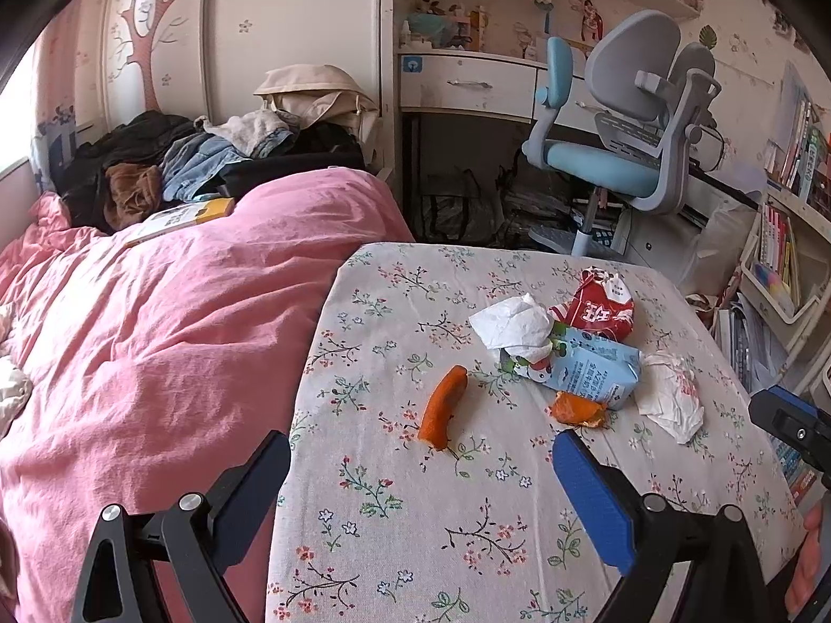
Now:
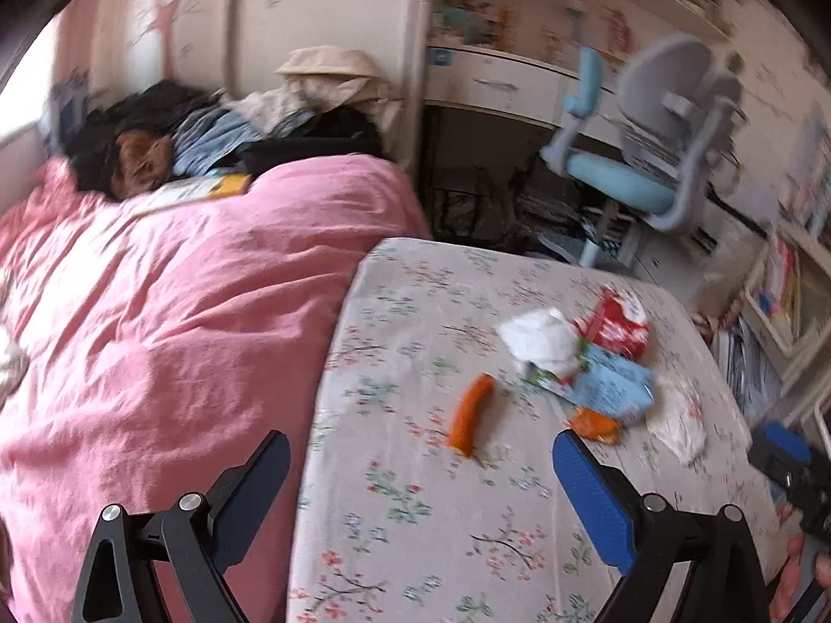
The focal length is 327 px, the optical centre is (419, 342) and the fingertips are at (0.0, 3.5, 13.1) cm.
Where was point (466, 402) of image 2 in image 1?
[438, 395]
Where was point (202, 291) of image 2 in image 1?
[185, 308]
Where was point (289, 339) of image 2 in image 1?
[266, 346]
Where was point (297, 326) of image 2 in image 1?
[274, 334]
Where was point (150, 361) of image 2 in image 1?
[138, 374]
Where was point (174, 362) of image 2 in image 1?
[160, 374]
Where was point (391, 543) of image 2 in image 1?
[364, 538]
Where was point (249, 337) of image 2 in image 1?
[229, 347]
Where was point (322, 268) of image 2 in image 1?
[299, 278]
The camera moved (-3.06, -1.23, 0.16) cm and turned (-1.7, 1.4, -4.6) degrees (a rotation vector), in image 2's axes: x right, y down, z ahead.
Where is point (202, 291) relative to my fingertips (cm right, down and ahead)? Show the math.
Match in image 1: (185, 308)
Lens distortion: too large to triangulate
Depth ≈ 25.2 cm
Right of the camera ≈ -20.2 cm
Down from the camera ≈ -4.7 cm
From the fingertips = (right, down, depth) - fingertips = (-20.2, -4.7, 25.2) - (0.0, 3.5, 13.1) = (-20.2, -8.2, 12.1) cm
If I closed now, would that point be between the fingertips? no
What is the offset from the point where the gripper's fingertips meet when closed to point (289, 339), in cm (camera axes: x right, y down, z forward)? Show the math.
Match in image 1: (266, 346)
Lens distortion: too large to triangulate
Depth ≈ 26.3 cm
Right of the camera ≈ -11.1 cm
Down from the camera ≈ -0.2 cm
From the fingertips = (right, down, depth) - fingertips = (-11.1, -0.2, 26.3) - (0.0, 3.5, 13.1) = (-11.1, -3.7, 13.2) cm
If I closed now, would that point be between the fingertips? no
